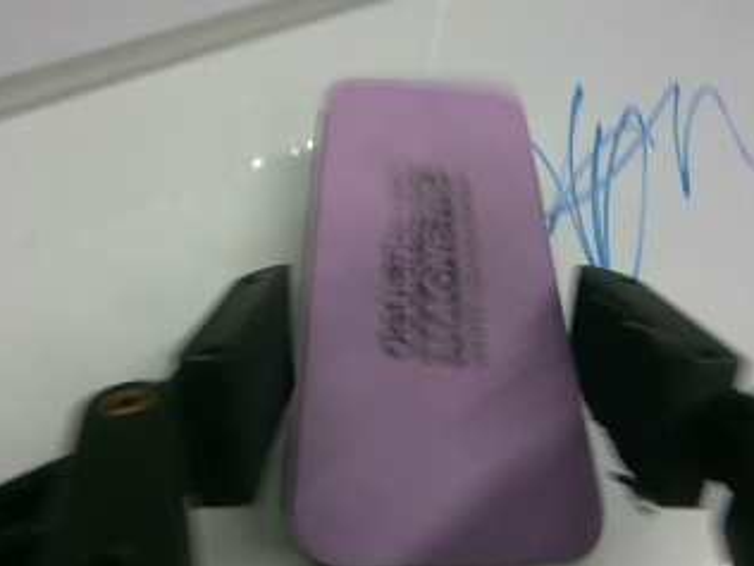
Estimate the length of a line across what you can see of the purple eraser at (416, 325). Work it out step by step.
True size ~ 4.6 cm
Opposite edges: (304, 325), (561, 325)
Size in pixels = 561 - 304 = 257 px
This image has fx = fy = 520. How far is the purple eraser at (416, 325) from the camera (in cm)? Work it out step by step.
Distance from the camera = focal length * true size / size in pixels = 520 * 4.6 / 257 = 9.3 cm
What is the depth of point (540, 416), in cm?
8.6
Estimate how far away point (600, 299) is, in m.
0.09
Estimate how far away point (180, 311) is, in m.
0.13
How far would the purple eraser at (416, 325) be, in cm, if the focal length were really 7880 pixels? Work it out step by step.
Distance from the camera = focal length * true size / size in pixels = 7880 * 4.6 / 257 = 141.0 cm
